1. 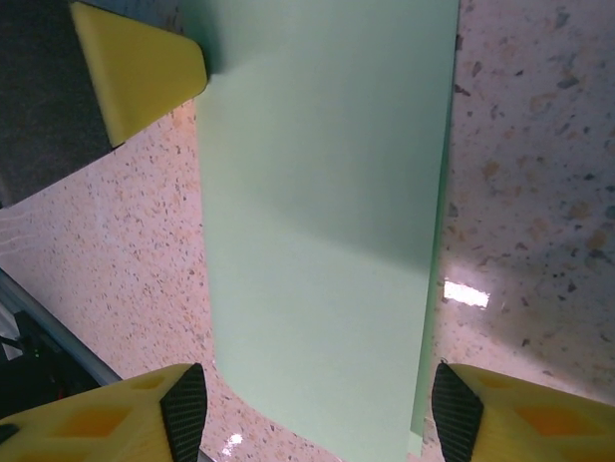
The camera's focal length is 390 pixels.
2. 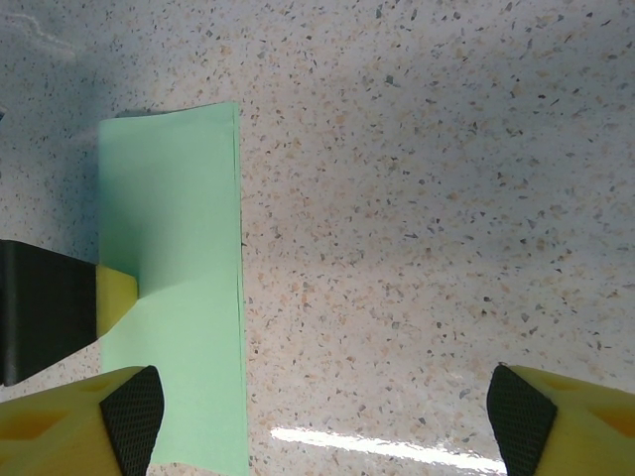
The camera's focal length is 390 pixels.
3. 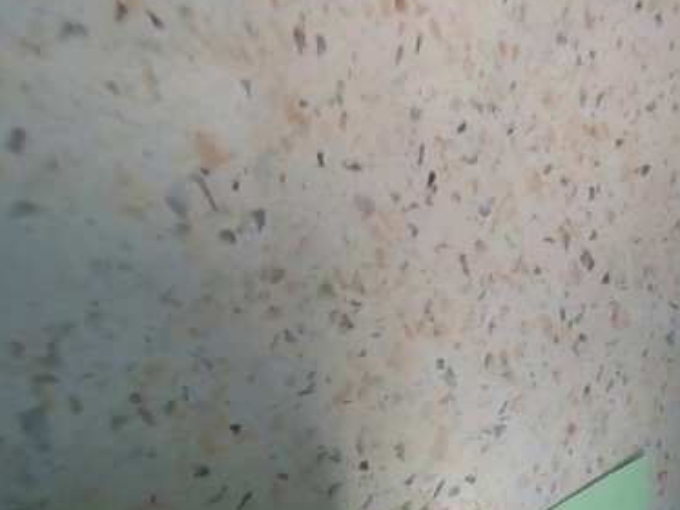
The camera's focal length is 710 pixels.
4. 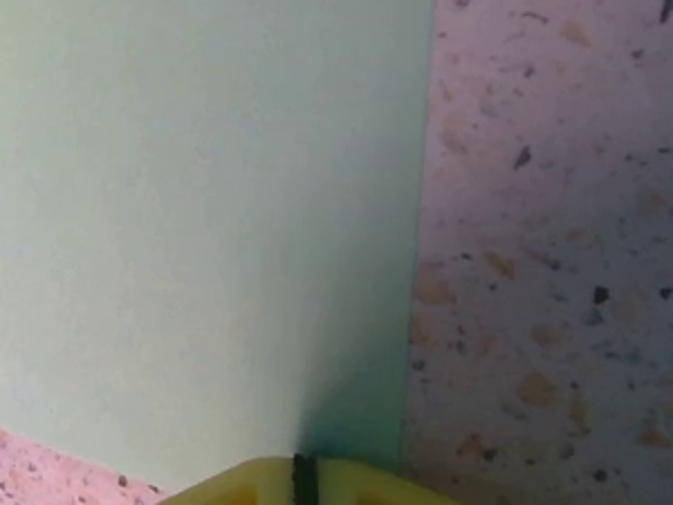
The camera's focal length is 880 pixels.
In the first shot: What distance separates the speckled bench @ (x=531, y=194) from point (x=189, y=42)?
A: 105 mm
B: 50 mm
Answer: A
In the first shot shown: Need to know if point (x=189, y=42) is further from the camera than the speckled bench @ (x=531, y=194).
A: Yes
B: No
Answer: A
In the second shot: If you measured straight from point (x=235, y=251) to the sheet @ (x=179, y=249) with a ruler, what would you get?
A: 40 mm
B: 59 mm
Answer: A
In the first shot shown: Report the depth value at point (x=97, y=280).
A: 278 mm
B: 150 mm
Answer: A
